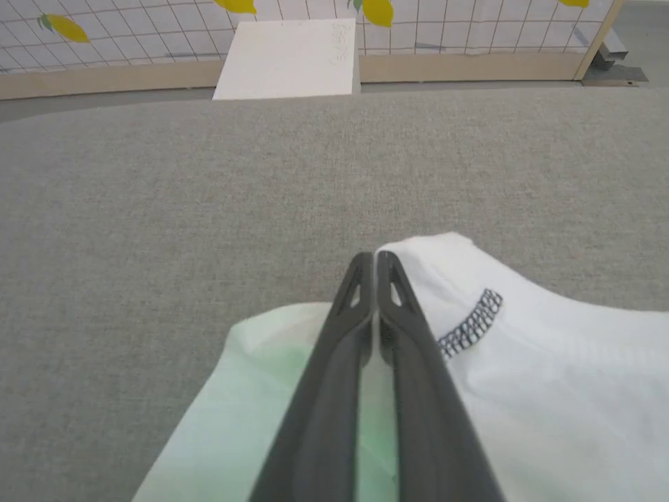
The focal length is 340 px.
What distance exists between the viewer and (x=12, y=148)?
9.01 inches

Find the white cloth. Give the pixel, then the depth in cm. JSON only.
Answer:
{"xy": [581, 390], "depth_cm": 11.2}

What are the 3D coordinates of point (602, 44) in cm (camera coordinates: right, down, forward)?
(51.1, -39.6, 58.0)

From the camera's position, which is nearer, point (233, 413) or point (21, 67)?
point (233, 413)

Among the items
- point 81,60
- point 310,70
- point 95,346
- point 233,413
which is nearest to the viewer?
point 233,413

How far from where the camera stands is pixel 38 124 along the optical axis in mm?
237

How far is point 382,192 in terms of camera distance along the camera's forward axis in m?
0.162

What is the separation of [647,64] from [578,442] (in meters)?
0.975

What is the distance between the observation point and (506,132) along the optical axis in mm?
171

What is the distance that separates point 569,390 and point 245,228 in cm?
14.6

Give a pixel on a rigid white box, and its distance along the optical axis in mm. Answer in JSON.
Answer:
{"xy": [287, 58], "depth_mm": 574}

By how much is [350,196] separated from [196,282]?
3.08 inches

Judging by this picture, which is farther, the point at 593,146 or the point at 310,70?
the point at 310,70

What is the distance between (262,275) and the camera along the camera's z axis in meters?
0.150

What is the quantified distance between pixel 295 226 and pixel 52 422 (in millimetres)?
121

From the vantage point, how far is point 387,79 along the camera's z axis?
72.3 cm

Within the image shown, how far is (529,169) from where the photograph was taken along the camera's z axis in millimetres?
157

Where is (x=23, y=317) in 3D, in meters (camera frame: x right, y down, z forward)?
(-0.140, 0.030, 0.160)

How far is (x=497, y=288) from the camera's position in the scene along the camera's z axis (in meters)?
0.129
